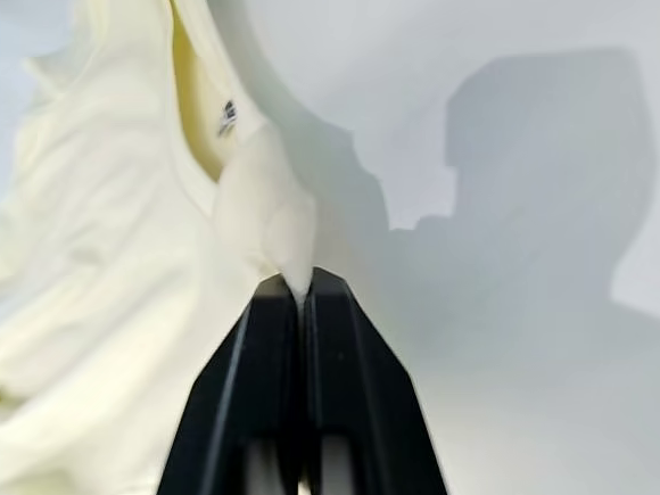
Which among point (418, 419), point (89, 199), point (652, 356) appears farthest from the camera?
point (89, 199)

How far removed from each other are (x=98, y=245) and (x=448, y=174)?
207 mm

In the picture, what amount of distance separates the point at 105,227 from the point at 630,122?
24.5 centimetres

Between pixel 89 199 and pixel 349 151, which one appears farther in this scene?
pixel 89 199

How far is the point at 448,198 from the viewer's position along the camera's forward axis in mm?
109

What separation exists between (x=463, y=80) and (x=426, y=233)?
0.049 meters

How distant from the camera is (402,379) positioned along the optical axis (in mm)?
60

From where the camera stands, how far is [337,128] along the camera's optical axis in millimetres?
134

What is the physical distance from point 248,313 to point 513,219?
79 millimetres

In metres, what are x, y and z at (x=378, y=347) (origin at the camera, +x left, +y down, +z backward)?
(-0.009, 0.019, -0.063)

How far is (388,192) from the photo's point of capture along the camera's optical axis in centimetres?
12.0

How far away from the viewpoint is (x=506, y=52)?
4.19 inches

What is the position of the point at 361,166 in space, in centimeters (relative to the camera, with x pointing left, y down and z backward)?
(-1.1, -2.9, -12.6)

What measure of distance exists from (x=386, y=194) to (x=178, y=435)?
9.3 cm

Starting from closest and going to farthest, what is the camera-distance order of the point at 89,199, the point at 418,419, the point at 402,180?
the point at 418,419 → the point at 402,180 → the point at 89,199

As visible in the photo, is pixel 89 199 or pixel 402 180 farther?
pixel 89 199

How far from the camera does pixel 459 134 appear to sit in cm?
10.9

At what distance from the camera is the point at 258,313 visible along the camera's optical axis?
6.8cm

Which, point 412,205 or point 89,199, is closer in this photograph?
point 412,205

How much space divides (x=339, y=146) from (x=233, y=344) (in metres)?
0.091

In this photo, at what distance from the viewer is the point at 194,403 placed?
0.060m

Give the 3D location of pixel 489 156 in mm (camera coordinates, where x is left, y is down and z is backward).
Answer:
(-47, -26, -104)

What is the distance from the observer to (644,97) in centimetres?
8.7
